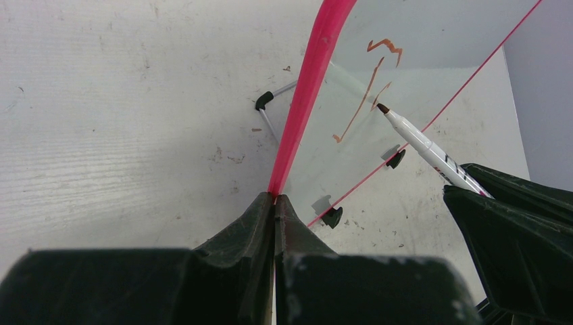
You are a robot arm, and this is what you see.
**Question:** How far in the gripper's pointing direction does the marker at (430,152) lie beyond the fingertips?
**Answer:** ~1 inch

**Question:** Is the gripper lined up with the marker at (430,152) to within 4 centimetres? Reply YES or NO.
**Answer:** NO

